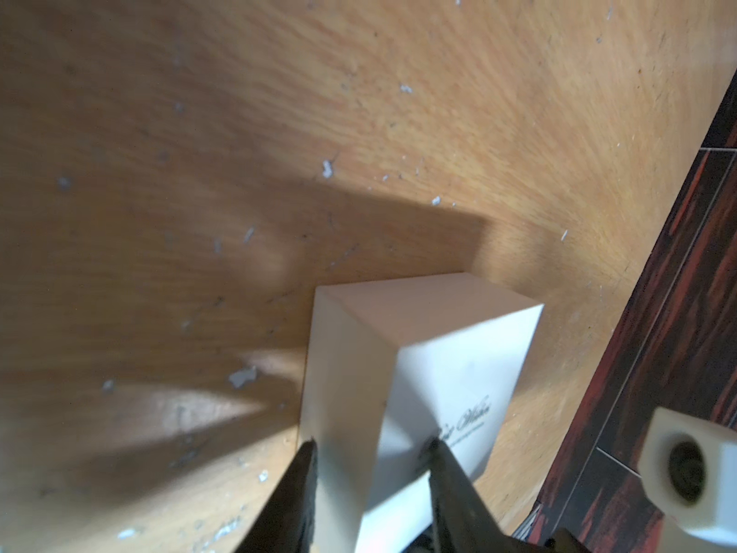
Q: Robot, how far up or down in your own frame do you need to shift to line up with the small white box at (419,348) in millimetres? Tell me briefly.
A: Just 42 millimeters up.
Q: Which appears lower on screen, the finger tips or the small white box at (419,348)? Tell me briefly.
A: The finger tips are lower in the image.
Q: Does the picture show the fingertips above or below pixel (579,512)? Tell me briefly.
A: The fingertips appear above pixel (579,512) in the picture.
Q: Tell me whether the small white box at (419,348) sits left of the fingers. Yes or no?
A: no
